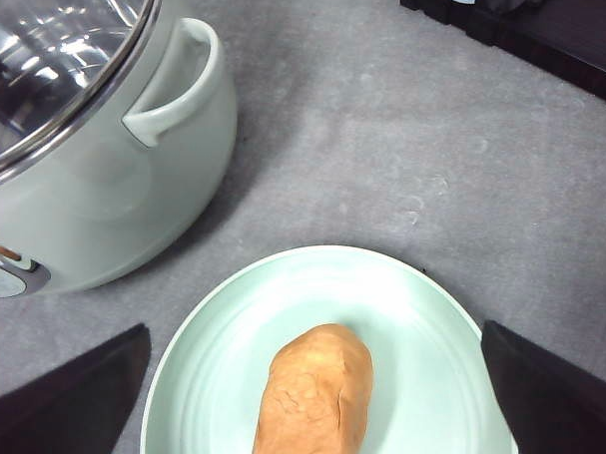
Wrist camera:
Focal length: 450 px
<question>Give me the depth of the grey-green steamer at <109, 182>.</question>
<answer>About 24.6 cm</answer>
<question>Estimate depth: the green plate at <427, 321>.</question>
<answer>About 26.6 cm</answer>
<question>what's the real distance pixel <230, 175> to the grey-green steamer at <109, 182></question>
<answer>About 12.0 cm</answer>
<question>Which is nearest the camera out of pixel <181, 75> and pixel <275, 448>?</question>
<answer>Pixel <275, 448></answer>
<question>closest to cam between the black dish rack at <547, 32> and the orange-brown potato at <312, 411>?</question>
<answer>The orange-brown potato</answer>
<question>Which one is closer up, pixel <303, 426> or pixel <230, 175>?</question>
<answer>Pixel <303, 426></answer>
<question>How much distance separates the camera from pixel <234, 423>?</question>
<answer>About 27.0 cm</answer>
